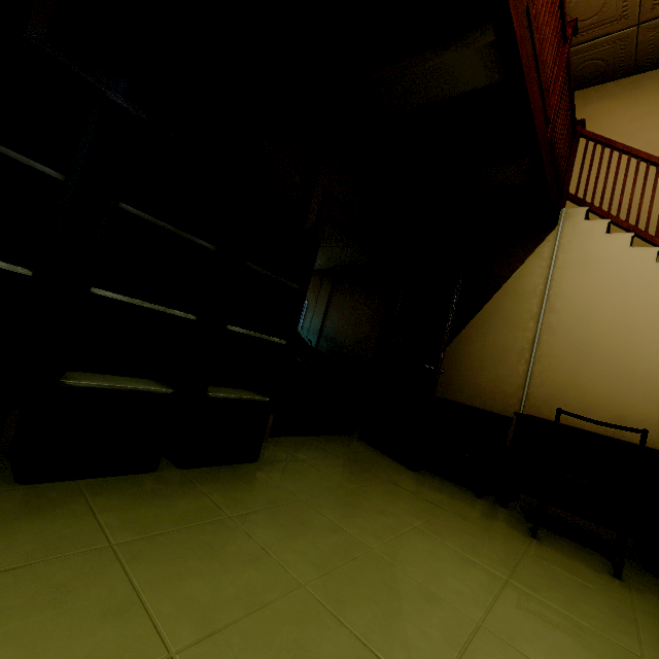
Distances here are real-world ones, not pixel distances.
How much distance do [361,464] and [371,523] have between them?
1.06 m

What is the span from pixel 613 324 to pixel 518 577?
249cm

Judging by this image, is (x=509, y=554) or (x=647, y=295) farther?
(x=647, y=295)

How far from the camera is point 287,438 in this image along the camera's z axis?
124 inches

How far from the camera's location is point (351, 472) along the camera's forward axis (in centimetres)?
266

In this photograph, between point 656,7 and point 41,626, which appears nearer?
point 41,626

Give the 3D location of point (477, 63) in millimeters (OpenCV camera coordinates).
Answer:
(907, -1635, 2023)

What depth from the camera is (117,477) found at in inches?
64.8

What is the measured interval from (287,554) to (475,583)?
35.7 inches

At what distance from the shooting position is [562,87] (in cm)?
291

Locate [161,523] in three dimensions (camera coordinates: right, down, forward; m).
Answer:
(-0.70, 0.81, 1.37)

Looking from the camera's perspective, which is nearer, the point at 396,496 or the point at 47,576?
the point at 47,576

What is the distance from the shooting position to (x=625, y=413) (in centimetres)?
285

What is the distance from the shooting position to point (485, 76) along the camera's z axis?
6.87ft

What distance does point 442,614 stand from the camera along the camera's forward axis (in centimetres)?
128

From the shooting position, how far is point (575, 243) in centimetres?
337

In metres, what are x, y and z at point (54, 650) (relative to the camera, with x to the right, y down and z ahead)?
(-0.66, 0.77, 0.79)

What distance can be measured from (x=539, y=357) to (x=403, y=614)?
291cm

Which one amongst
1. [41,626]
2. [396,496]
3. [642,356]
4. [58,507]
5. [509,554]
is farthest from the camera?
[642,356]

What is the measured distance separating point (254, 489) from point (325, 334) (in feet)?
18.5

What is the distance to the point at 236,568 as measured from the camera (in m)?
1.23

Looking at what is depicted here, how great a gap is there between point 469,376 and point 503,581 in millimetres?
2317

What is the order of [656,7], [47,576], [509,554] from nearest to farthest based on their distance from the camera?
[47,576] < [509,554] < [656,7]
